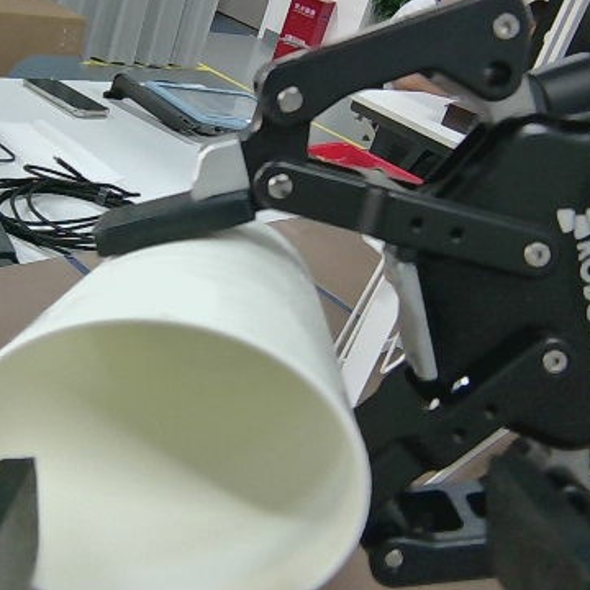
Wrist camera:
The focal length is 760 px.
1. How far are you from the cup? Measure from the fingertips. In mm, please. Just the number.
26
